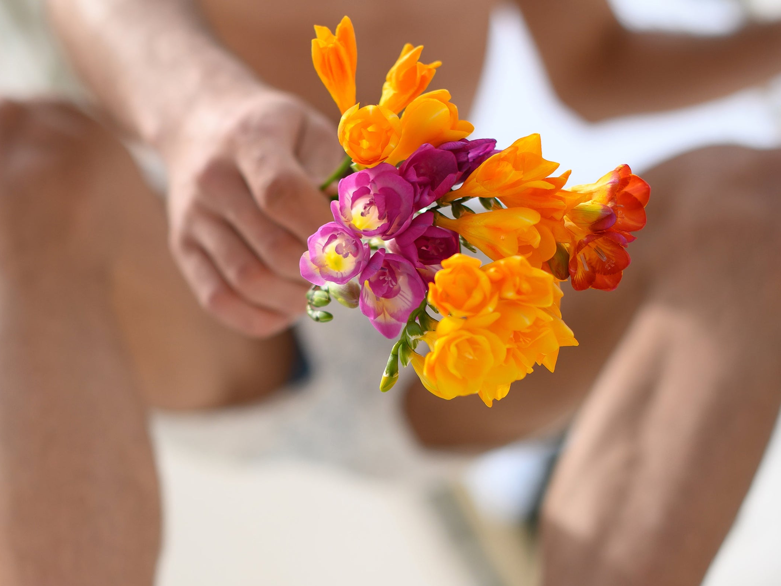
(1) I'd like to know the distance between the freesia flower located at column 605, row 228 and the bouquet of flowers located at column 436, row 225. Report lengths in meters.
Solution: 0.070 m
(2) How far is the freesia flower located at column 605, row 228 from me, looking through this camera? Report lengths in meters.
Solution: 0.470 m
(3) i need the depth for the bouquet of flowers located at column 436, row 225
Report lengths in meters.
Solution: 0.482 m
